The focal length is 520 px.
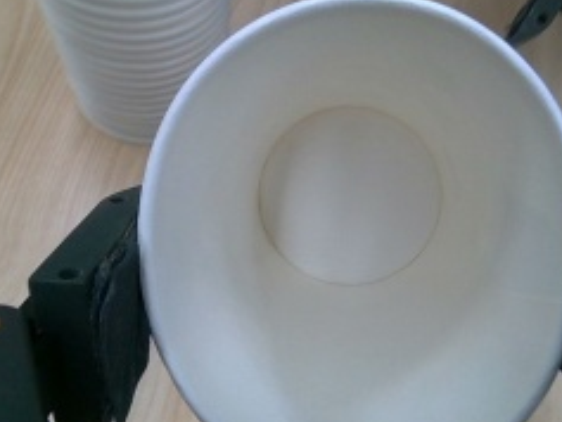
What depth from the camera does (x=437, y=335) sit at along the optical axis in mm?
98

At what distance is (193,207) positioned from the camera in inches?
3.62

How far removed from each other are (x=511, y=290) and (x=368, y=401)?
0.032 m

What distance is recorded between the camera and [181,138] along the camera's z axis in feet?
0.265

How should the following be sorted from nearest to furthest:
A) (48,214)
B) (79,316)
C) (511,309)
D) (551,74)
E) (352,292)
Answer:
(79,316) < (511,309) < (352,292) < (48,214) < (551,74)

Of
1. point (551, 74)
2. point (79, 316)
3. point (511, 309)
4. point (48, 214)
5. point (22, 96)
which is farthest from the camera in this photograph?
point (551, 74)

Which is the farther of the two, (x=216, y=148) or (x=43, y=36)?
(x=43, y=36)

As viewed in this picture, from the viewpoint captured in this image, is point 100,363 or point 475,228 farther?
point 475,228

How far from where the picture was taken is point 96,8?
0.538ft

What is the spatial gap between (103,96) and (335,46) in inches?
5.84

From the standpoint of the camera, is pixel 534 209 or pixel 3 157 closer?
pixel 534 209

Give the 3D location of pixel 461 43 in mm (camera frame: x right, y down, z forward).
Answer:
(28, -26, 79)

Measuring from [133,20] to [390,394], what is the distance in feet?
0.460

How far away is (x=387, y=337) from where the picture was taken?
10.4 centimetres

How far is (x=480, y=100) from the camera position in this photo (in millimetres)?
87

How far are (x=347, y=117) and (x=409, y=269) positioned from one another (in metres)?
0.040

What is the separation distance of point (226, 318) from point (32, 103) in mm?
193

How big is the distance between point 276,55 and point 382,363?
59mm

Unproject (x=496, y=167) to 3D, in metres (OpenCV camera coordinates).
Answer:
(0.039, -0.008, 0.094)

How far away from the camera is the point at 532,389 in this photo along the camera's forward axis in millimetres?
79

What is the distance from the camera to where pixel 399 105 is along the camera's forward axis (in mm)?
109

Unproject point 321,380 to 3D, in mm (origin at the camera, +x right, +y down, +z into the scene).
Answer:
(7, 31, 95)

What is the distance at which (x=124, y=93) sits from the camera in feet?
0.675
